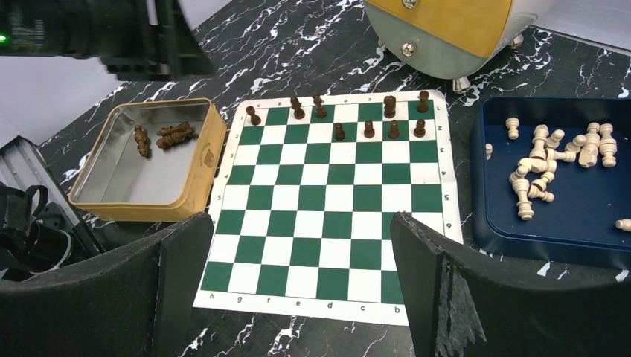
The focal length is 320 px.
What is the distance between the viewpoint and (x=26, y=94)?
58.8 cm

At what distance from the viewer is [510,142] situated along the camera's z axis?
16.51 inches

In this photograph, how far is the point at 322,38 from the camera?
1.970 ft

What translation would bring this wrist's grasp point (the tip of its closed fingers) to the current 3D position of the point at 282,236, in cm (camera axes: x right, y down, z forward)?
(-3.6, 5.3, 26.9)

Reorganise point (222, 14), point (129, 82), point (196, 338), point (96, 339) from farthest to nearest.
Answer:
point (222, 14) > point (129, 82) > point (196, 338) > point (96, 339)

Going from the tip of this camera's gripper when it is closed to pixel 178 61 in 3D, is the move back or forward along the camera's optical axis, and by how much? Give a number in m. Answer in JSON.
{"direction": "forward", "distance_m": 0.163}

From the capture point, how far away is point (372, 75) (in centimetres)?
53.0

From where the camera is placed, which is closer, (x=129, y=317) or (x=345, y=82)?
(x=129, y=317)

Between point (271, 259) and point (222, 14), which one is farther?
point (222, 14)

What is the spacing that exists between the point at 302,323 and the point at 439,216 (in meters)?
0.205

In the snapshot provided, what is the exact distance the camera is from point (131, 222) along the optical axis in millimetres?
475

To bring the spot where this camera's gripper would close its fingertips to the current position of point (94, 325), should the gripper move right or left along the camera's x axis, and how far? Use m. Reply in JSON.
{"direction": "left", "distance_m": 0.040}

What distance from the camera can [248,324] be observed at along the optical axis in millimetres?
373

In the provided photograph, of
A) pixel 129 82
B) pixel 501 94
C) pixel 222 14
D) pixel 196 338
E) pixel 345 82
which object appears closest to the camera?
pixel 196 338

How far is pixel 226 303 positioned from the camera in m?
0.389

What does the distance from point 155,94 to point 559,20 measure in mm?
709

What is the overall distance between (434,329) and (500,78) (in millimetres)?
495

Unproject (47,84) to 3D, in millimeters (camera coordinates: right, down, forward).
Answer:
(-508, -184, 603)

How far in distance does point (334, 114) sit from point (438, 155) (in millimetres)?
167

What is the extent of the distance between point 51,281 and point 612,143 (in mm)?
520

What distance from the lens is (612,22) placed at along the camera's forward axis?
1.565 ft

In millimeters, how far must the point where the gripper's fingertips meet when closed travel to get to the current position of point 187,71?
262

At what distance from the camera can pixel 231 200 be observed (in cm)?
45.8

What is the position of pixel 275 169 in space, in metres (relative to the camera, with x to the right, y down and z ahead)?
(-0.059, -0.018, 0.472)

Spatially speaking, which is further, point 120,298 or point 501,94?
point 501,94

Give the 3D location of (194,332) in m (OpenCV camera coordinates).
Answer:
(-0.144, 0.179, 0.380)

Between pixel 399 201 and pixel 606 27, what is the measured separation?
0.426 meters
